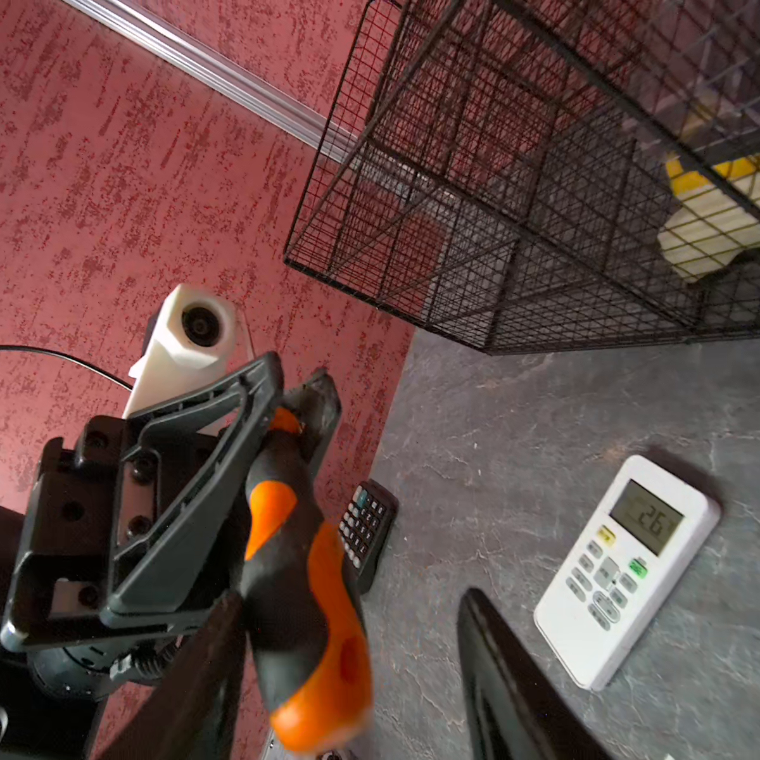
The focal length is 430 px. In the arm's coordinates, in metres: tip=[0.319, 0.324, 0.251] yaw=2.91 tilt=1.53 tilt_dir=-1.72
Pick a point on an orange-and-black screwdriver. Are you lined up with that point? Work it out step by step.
Orange-and-black screwdriver: pixel (297, 576)
Where the gripper would land if it went straight down: (342, 613)
Error right in the image ≈ 0.003 m
Error up in the image ≈ 0.003 m
Image right, in the arm's axes = (cos(yaw), sin(yaw)) = (cos(2.91), sin(2.91)) = (-0.973, 0.230)
Image up, in the arm's axes = (-sin(yaw), cos(yaw)) = (-0.230, -0.973)
Move = error right × image right + error up × image up = 0.003 × (-0.973, 0.230) + 0.003 × (-0.230, -0.973) = (-0.004, -0.002) m
Target = tip + move = (0.319, 0.324) + (-0.004, -0.002) = (0.315, 0.322) m
Distance to move = √((-0.004)² + (-0.002)²) = 0.004 m
Lined up (within 0.02 m)? 0.004 < 0.02, so yes
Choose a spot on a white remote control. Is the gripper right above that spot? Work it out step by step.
White remote control: pixel (648, 529)
Where the gripper would land if it went straight down: (342, 613)
Error right in the image ≈ -0.024 m (measured in the arm's xy plane; from this camera angle, the point appears right of the landing spot)
Error up in the image ≈ 0.111 m
Image right, in the arm's axes = (cos(yaw), sin(yaw)) = (cos(2.91), sin(2.91)) = (-0.973, 0.230)
Image up, in the arm's axes = (-sin(yaw), cos(yaw)) = (-0.230, -0.973)
Move = error right × image right + error up × image up = -0.024 × (-0.973, 0.230) + 0.111 × (-0.230, -0.973) = (-0.002, -0.114) m
Target = tip + move = (0.319, 0.324) + (-0.002, -0.114) = (0.317, 0.210) m
Distance to move = √((-0.002)² + (-0.114)²) = 0.114 m
Lined up (within 0.02 m)? 0.114 ≥ 0.02, so no
